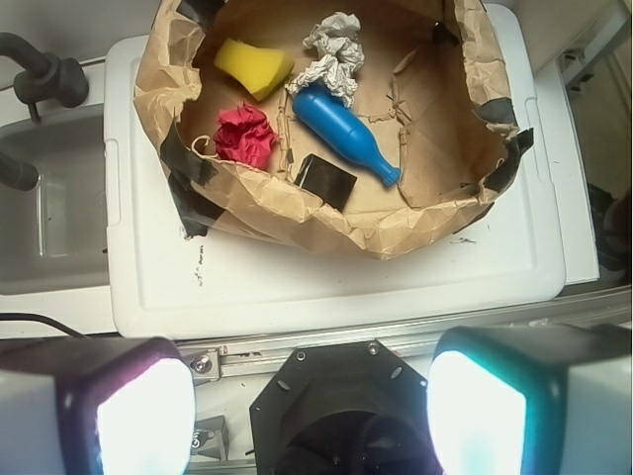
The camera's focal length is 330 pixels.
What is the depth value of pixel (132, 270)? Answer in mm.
285 millimeters

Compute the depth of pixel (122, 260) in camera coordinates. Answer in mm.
286 millimeters

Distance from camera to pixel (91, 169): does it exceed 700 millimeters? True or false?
false

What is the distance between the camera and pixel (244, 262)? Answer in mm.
284 millimeters

